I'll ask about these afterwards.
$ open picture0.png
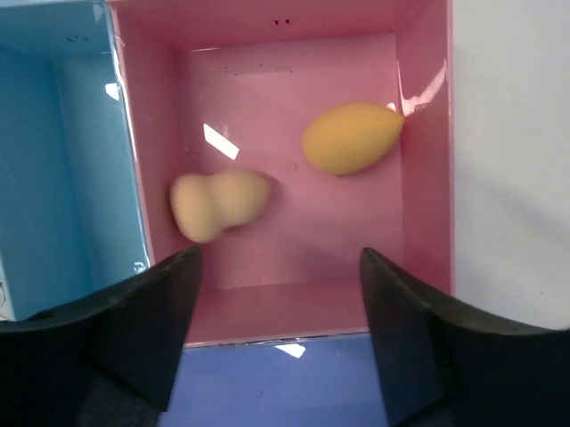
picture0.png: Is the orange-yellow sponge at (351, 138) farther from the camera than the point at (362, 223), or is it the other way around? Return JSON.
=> {"estimate": "point at (362, 223)"}
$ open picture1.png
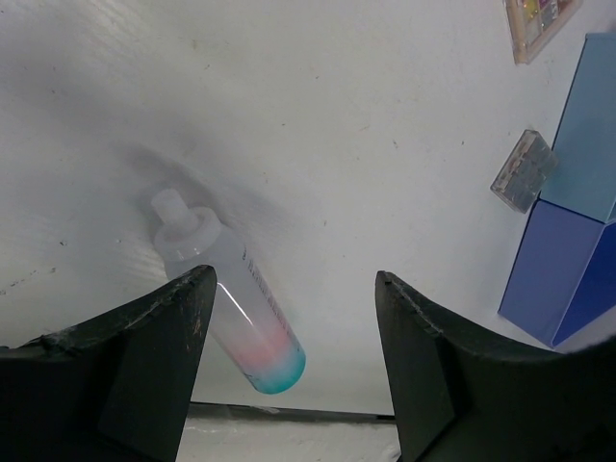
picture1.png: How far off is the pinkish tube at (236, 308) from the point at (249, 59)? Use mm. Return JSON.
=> {"estimate_mm": 132}
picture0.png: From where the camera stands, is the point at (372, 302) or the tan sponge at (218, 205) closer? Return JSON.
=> {"estimate": "point at (372, 302)"}
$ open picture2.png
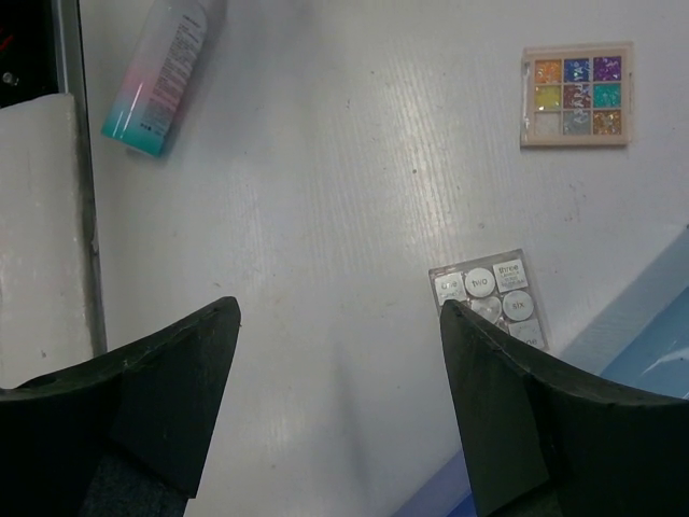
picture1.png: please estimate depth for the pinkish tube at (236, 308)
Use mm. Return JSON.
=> {"estimate_mm": 205}
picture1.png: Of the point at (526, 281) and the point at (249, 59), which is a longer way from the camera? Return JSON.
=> {"estimate": "point at (526, 281)"}
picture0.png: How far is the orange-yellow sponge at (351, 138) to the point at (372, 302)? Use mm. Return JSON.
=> {"estimate_mm": 93}
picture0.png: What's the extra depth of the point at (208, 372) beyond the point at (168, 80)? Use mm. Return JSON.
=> {"estimate_mm": 50}
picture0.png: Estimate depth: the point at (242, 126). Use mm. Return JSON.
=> {"estimate_mm": 224}
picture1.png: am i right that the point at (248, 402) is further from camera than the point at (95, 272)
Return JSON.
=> {"estimate": true}
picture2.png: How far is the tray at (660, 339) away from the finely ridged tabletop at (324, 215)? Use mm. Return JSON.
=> {"estimate_mm": 242}
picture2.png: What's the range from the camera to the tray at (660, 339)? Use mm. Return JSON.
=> {"estimate_mm": 268}
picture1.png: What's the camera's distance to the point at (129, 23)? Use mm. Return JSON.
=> {"estimate_mm": 162}
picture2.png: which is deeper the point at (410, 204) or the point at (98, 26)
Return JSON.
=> {"estimate": "point at (98, 26)"}
